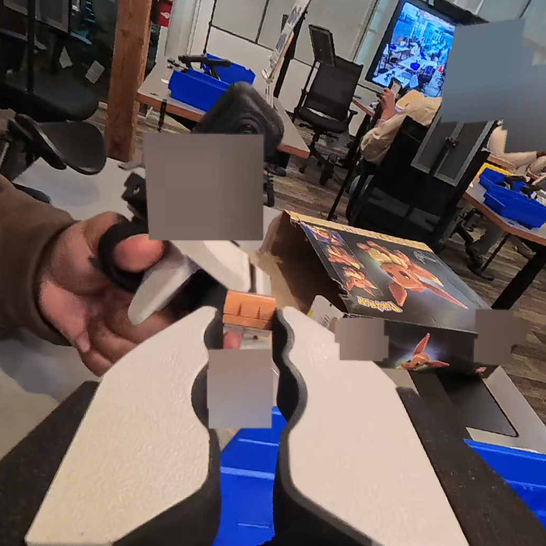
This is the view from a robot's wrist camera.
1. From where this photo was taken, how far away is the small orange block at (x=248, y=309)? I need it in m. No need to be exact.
approximately 0.14 metres
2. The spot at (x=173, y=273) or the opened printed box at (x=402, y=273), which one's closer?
the spot at (x=173, y=273)
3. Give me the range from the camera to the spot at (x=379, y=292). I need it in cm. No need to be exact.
approximately 55 centimetres
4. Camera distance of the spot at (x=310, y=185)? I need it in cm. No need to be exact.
approximately 437 centimetres
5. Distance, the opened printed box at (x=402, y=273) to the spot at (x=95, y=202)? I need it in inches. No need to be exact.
approximately 18 inches
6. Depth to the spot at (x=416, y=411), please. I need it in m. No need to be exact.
approximately 0.09 metres
